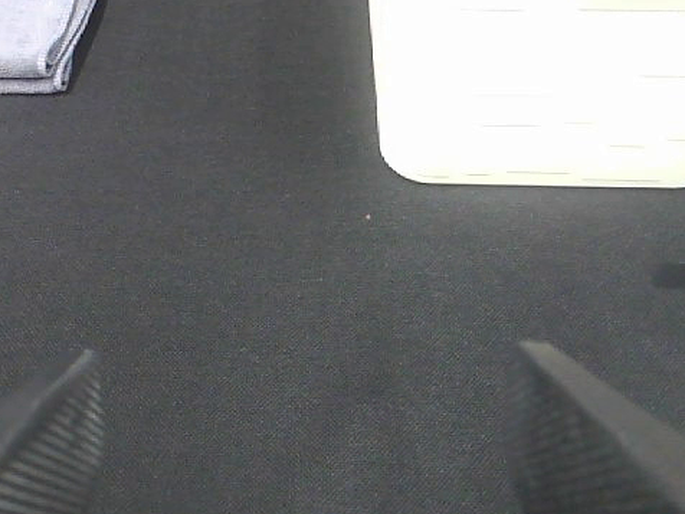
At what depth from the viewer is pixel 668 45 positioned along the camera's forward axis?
1.214 feet

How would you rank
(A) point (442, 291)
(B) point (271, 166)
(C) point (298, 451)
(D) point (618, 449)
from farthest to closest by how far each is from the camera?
(B) point (271, 166) > (A) point (442, 291) > (C) point (298, 451) > (D) point (618, 449)

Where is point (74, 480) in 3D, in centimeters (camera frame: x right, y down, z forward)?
(-3.9, 3.2, 10.6)

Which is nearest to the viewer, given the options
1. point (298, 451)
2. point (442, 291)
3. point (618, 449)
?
point (618, 449)

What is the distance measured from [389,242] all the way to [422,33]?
129 millimetres

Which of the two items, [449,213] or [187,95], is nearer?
[449,213]

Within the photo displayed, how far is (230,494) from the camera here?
0.351 m

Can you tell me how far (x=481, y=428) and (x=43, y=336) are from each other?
0.784 ft

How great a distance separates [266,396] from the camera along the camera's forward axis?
0.381 meters

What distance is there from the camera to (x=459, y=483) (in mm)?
362

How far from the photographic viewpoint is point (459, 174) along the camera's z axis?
46.2 centimetres

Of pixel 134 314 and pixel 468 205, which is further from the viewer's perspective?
pixel 468 205

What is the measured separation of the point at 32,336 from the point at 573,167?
1.099ft

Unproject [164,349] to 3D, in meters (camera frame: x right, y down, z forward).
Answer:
(-0.097, 0.050, 0.393)

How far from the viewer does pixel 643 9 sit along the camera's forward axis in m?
0.351

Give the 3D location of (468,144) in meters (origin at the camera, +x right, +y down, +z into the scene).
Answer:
(0.076, -0.068, 0.438)

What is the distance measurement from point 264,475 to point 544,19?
263 millimetres

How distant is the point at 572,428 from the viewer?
10.0 centimetres

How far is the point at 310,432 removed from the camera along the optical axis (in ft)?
1.219

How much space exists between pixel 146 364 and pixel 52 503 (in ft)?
0.977

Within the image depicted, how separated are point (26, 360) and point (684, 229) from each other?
394mm

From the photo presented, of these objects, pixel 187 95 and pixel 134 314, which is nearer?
pixel 134 314

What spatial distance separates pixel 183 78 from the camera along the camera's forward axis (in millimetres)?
523
